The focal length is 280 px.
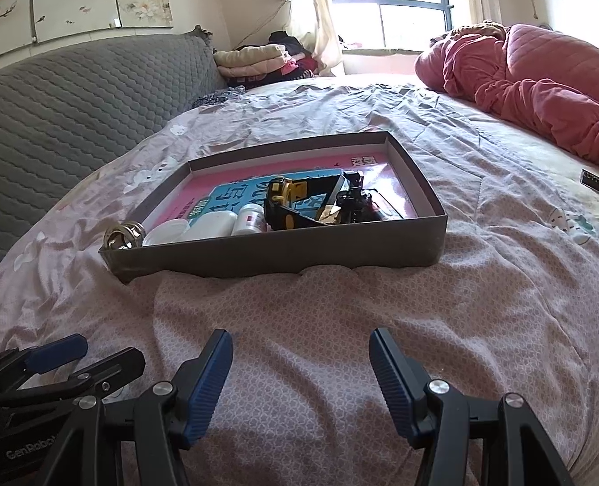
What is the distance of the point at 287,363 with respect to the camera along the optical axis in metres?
0.139

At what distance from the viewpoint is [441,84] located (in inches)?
31.54

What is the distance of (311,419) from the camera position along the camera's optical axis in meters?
0.109

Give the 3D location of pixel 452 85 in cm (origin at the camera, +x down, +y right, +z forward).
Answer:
(-54.7, 51.2, 70.8)

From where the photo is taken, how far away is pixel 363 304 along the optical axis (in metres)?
0.163

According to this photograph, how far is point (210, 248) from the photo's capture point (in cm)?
19.4

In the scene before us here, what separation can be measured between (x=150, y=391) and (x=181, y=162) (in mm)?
489

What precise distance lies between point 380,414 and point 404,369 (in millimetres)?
45

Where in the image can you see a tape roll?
[123,235]

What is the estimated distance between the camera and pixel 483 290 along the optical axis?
0.142m

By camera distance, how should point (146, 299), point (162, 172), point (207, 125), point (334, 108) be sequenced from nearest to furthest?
point (146, 299) < point (162, 172) < point (334, 108) < point (207, 125)

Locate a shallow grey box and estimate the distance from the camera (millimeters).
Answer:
[287,247], 188 millimeters

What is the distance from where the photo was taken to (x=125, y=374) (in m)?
0.119

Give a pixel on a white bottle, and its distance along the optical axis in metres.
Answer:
(248,219), 0.208 metres

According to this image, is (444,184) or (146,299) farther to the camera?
(444,184)

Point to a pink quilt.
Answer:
(551, 85)

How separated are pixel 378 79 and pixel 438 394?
1.336 meters

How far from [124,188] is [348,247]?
0.475m

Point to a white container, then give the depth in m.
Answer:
(211, 224), 0.228 m

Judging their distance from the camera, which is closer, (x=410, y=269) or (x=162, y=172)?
(x=410, y=269)

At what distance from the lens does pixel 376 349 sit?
101 mm

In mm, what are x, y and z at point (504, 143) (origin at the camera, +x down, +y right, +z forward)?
(-204, 395, 396)
